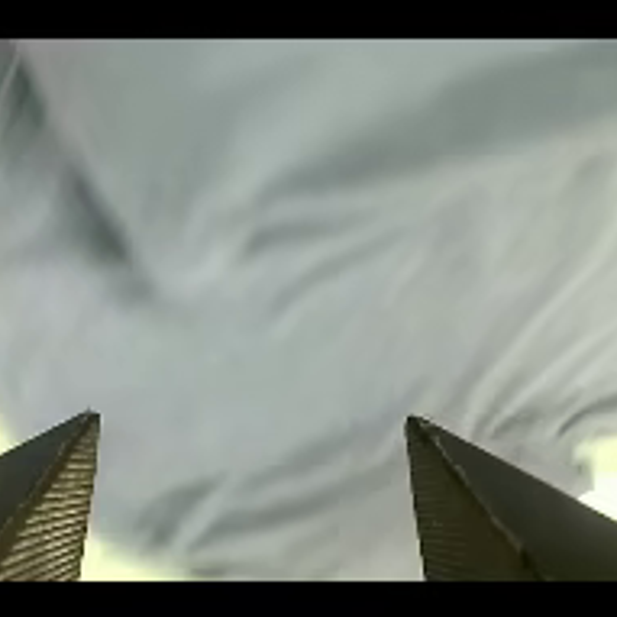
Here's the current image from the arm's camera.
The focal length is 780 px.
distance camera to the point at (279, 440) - 0.300 meters
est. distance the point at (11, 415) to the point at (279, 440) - 0.107 meters
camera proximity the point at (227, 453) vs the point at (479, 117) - The point at (479, 117)
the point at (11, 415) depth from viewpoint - 0.231 meters
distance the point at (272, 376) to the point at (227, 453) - 0.041 meters
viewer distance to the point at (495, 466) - 0.096 meters
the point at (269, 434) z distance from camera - 0.294 meters
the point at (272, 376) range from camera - 0.272 meters
